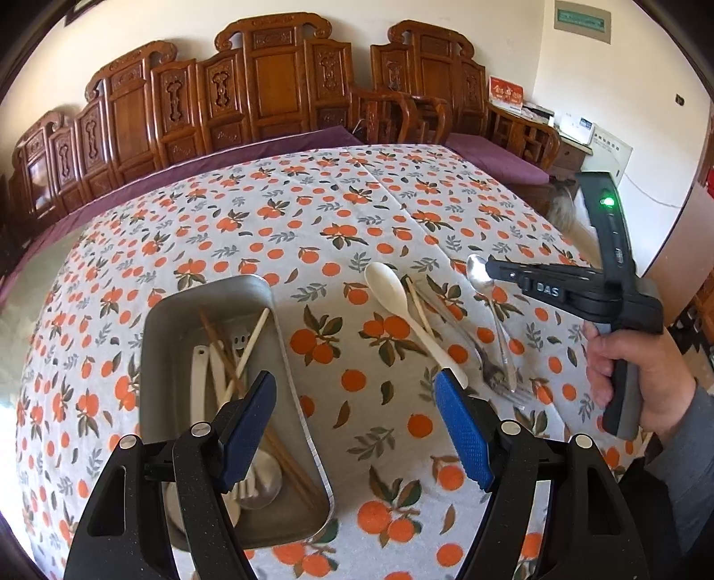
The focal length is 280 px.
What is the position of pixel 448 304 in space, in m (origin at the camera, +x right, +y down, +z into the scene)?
(0.098, 0.001, 0.284)

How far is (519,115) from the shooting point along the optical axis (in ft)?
3.418

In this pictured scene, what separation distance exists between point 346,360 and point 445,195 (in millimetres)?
365

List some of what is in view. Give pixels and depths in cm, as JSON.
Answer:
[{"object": "pale chopstick", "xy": [418, 308], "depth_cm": 27.6}, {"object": "white spoon", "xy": [393, 290], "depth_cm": 28.0}, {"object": "metal tray", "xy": [161, 357], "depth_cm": 19.8}]

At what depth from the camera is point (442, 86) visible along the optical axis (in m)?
1.060

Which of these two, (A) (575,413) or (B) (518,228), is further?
(B) (518,228)

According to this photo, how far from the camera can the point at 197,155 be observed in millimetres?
946

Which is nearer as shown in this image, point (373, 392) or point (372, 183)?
point (373, 392)

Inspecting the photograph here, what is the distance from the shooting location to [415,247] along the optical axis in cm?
34.5

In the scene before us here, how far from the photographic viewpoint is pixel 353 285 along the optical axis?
297mm

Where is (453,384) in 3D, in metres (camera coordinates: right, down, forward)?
(0.039, 0.033, 0.104)

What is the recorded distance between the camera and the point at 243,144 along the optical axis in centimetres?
99.8

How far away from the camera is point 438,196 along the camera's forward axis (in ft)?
1.458

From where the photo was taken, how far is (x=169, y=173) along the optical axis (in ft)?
2.729

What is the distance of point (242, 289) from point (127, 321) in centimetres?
18.1

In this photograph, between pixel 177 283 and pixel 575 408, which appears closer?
pixel 575 408

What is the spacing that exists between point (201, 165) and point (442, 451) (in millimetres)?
1138

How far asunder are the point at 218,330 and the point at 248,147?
3.286 ft
